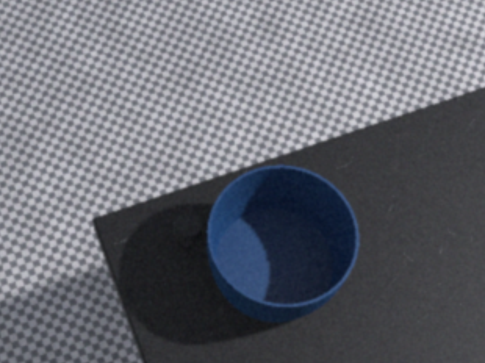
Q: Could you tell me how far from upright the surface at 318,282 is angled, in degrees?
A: 89°
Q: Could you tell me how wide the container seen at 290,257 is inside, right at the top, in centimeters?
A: 10.1 centimetres
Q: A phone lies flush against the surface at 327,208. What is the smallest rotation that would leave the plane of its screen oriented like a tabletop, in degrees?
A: 84°
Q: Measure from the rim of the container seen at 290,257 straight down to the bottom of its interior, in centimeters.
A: 6.2 centimetres
